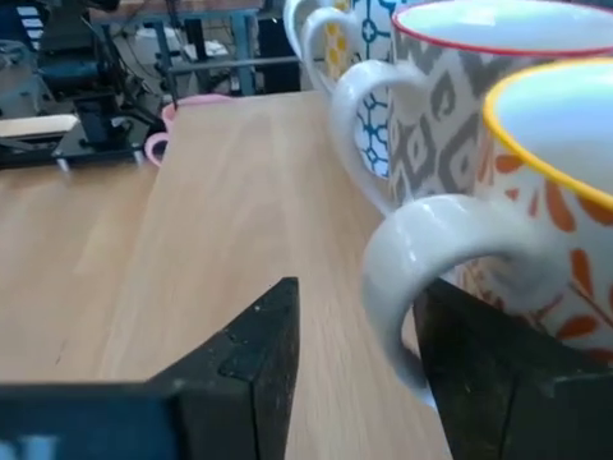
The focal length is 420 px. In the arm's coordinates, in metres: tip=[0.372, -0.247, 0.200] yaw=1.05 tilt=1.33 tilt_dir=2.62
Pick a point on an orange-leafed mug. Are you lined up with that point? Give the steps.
Orange-leafed mug: at (594, 267)
Going straight down, the gripper lands at: (345, 417)
Gap right in the image ≈ 0.036 m
Gap up in the image ≈ -0.027 m (as if seen from straight overhead; perspective puts the point's pixel above the landing spot)
Image right, in the arm's axes = (cos(yaw), sin(yaw)) = (cos(1.05), sin(1.05)) = (0.498, 0.867)
Image up, in the arm's axes = (-sin(yaw), cos(yaw)) = (-0.867, 0.498)
Move = gap right · image right + gap up · image up = 0.036 · (0.498, 0.867) + (-0.027) · (-0.867, 0.498) = (0.041, 0.018) m
Goal = tip + move = (0.372, -0.247) + (0.041, 0.018) = (0.413, -0.229) m
Distance to move = √(0.041² + 0.018²) = 0.045 m
Lined up (within 0.02 m)? 0.045 ≥ 0.02, so no
